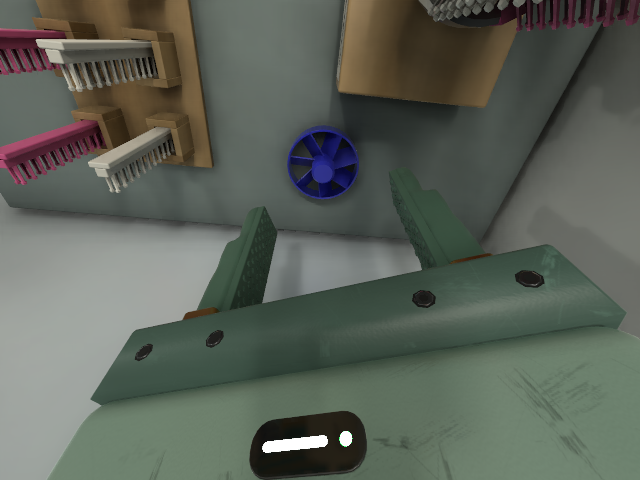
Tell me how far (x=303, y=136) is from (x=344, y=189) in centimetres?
5.0

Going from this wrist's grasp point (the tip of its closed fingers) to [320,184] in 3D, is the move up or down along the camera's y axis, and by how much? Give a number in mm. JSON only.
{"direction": "up", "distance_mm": 22}

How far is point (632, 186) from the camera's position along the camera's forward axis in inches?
5.40

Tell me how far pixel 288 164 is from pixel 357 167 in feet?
0.164

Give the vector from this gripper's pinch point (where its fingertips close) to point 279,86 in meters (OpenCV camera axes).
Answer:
(-0.031, -0.080, 0.025)

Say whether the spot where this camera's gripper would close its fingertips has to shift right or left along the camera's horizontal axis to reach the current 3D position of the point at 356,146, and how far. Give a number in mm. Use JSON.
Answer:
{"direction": "right", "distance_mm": 22}

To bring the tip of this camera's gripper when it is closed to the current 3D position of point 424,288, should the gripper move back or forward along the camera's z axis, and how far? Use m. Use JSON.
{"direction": "back", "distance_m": 0.091}

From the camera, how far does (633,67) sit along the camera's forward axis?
0.462ft

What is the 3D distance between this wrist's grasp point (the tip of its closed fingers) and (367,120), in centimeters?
7.8

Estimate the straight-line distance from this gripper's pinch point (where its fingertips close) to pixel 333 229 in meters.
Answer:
0.092

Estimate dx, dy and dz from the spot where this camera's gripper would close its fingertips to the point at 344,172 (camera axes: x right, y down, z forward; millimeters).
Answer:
(14, -32, 55)

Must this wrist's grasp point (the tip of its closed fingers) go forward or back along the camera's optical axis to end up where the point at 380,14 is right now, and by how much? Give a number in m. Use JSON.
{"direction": "back", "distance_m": 0.023}

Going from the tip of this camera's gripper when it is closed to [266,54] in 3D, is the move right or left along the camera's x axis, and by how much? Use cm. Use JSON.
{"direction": "left", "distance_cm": 3.8}

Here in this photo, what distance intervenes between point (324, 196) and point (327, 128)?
0.165 feet

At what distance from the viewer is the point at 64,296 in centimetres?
17.0

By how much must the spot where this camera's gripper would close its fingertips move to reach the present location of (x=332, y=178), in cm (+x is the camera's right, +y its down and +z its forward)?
(0.4, -2.3, 3.9)

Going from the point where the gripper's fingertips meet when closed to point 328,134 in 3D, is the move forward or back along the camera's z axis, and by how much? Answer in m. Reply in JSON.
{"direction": "forward", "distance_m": 0.040}

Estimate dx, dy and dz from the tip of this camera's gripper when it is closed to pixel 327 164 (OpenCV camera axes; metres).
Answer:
(0.000, -0.031, 0.032)

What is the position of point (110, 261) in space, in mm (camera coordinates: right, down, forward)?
(-154, 16, 198)

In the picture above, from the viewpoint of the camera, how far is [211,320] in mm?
72
